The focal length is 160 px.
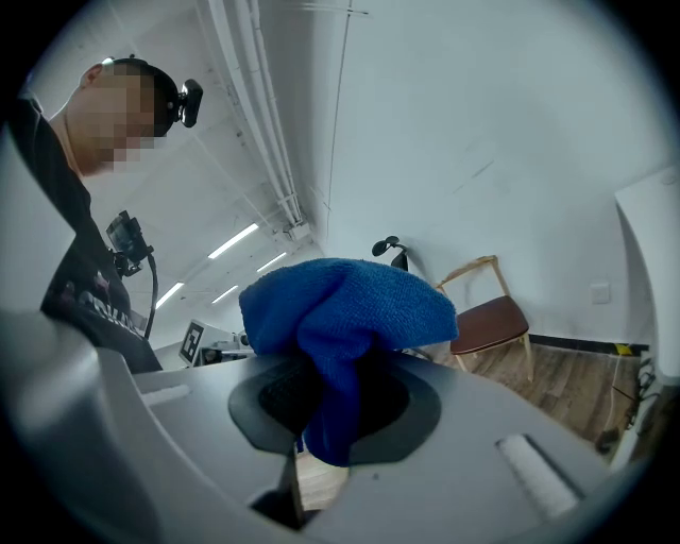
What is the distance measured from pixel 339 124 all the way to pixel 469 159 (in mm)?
1124

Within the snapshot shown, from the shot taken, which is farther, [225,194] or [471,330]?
[225,194]

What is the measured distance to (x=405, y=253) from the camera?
122.9 cm

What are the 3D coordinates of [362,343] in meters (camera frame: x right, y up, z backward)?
(0.013, -0.040, -0.079)

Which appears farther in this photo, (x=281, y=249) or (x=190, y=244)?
(x=281, y=249)

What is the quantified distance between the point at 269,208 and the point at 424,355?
13.801 ft

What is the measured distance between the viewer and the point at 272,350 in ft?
0.287

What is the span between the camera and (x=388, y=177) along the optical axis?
1.098m

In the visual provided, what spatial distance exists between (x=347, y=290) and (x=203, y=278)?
5.614 meters

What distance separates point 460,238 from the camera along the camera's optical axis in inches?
33.19

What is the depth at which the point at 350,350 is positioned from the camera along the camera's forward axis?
0.255 feet

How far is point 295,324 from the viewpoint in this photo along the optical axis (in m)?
0.087

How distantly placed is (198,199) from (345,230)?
109.09 inches

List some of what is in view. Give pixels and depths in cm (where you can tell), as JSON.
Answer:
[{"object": "chair", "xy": [488, 318]}, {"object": "cloth", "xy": [345, 313], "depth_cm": 7.7}]

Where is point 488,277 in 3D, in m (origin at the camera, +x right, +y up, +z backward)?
(0.917, -0.066, -0.776)

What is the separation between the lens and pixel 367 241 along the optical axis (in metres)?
2.173

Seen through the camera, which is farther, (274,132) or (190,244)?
(190,244)

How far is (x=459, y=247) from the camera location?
883mm
